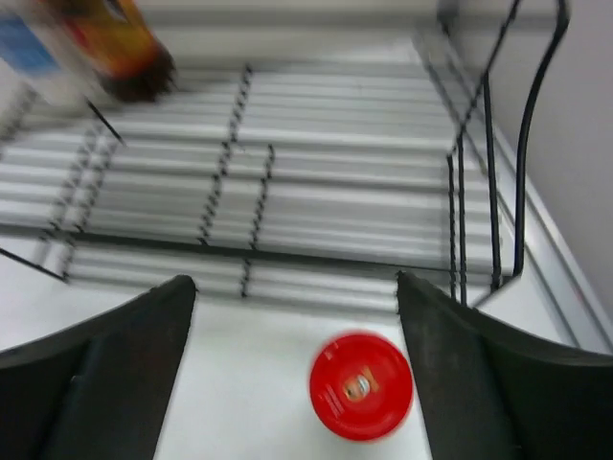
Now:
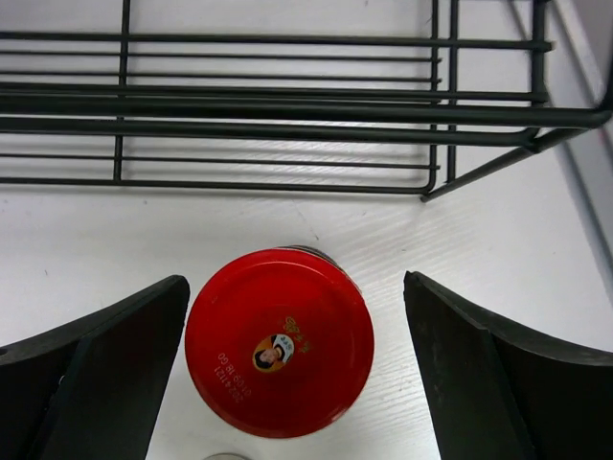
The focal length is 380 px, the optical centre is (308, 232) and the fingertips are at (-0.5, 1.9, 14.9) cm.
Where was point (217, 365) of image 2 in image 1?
[326, 395]
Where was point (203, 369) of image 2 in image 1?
[318, 396]
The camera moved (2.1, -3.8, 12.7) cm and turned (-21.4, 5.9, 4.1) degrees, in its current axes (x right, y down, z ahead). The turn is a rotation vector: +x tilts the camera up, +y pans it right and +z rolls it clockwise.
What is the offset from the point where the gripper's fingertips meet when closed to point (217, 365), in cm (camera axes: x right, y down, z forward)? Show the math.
Match in image 1: (326, 395)
Lens distortion: small
Corrected for the turn = (326, 395) rotated by (21.4, -5.9, -4.1) degrees = (292, 244)
Parallax in y = 244 - 365 = -121 px
Pixels from centre = 244 - 232 = 12 px
Depth = (focal length * move down - pixels from centre * move ahead) / parallax = (380 * (-3.8) - 12 * 12.7) / (-121) = (-1444 - 152.4) / (-121) = -1596.4 / (-121) = 13.2 cm
Right of the camera = (x - centre x) * depth / focal length = (217 - 308) * 13.2 / 380 = -3.2 cm
Down from the camera = (y - centre y) * depth / focal length = (365 - 232) * 13.2 / 380 = 4.6 cm
From the fingertips = (right, down, depth) - fingertips = (-3.2, 4.6, 13.2) - (-0.5, 1.9, 14.9) = (-2.7, 2.7, -1.7) cm
Between the fingers? maybe
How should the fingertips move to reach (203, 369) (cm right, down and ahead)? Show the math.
Match in image 1: (318, 396)
Lens distortion: small
Corrected for the turn = (318, 396) rotated by (21.4, -5.9, -4.1) degrees = (285, 245)
Parallax in y = 245 - 369 = -124 px
Pixels from centre = 245 - 232 = 13 px
Depth = (focal length * move down - pixels from centre * move ahead) / parallax = (380 * (-3.8) - 13 * 12.7) / (-124) = (-1444 - 165.1) / (-124) = -1609.1 / (-124) = 13.0 cm
Right of the camera = (x - centre x) * depth / focal length = (203 - 308) * 13.0 / 380 = -3.6 cm
Down from the camera = (y - centre y) * depth / focal length = (369 - 232) * 13.0 / 380 = 4.7 cm
From the fingertips = (right, down, depth) - fingertips = (-3.6, 4.7, 13.0) - (-0.5, 1.9, 14.9) = (-3.1, 2.8, -1.9) cm
Between the fingers? maybe
